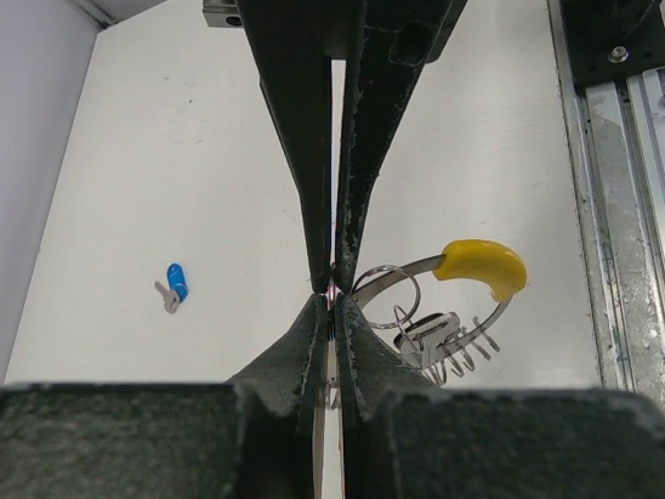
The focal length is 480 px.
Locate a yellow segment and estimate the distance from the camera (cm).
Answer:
(482, 267), 17.7 cm

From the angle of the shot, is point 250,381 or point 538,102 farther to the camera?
point 538,102

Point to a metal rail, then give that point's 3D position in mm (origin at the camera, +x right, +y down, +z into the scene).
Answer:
(626, 253), at (215, 3, 343)

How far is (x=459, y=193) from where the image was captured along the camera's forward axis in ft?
1.363

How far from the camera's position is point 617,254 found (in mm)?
345

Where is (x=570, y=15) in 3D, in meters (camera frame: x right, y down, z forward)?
(0.210, -0.206, 0.412)

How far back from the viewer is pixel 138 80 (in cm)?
71.2

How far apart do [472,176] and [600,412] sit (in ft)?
1.321

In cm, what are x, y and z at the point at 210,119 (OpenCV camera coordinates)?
(-15.5, -16.5, 60.4)

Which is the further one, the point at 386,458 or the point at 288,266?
the point at 288,266

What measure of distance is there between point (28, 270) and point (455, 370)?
0.633 meters

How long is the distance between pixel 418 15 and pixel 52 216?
2.451ft

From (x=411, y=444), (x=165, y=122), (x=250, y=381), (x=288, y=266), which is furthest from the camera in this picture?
(x=165, y=122)

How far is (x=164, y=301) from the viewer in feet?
1.770

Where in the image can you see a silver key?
(427, 333)

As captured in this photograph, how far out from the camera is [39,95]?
29.21 inches

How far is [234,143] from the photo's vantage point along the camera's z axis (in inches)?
22.37

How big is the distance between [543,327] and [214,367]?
30.9cm

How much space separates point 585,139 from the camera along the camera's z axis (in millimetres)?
384

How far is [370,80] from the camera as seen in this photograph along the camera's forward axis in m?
0.106
